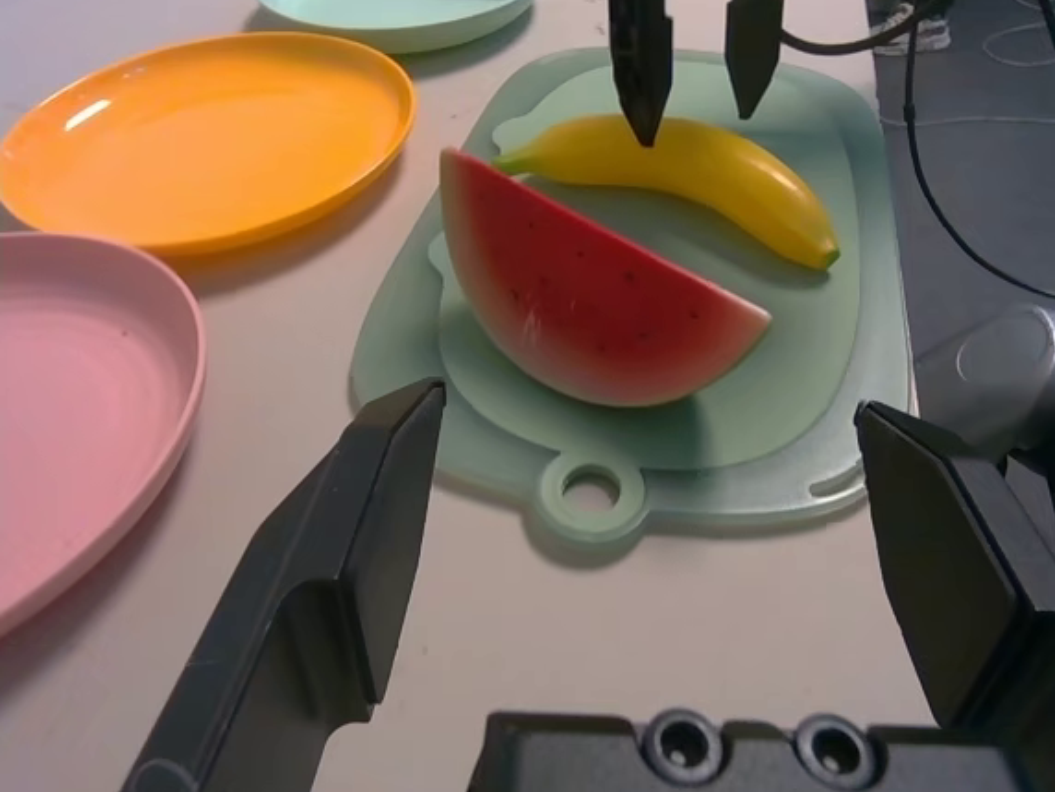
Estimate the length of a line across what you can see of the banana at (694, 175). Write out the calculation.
Actual size ≈ 13.7 cm
Endpoints: (547, 129), (829, 218)
Size in the image = √((829 − 547)² + (218 − 129)²) = 296 px
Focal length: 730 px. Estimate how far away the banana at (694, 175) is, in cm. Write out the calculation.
Depth = focal length × actual size ÷ size in the image = 730 × 13.7 ÷ 296 = 33.8 cm
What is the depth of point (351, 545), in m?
0.083
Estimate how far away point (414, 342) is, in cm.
28.8
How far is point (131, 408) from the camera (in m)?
0.267
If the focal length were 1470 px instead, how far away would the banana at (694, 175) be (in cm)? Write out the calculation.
Depth = focal length × actual size ÷ size in the image = 1470 × 13.7 ÷ 296 = 68.0 cm
